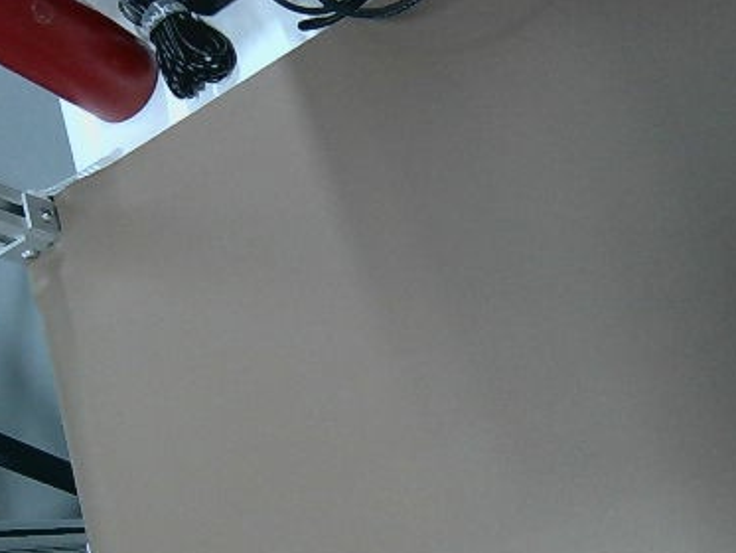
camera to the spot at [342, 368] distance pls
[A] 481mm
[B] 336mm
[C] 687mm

[A] 481mm

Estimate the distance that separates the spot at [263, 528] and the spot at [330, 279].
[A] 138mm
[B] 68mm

[A] 138mm

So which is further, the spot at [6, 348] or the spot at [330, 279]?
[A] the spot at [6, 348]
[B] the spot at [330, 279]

[A] the spot at [6, 348]

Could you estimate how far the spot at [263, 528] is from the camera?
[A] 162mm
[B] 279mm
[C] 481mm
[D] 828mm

[C] 481mm

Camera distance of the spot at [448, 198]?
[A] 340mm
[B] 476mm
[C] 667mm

[B] 476mm

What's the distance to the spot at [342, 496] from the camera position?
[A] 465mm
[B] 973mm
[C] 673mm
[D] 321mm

[A] 465mm

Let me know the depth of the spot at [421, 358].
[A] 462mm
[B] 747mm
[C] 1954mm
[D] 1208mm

[A] 462mm

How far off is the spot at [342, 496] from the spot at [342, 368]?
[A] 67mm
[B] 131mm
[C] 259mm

[A] 67mm

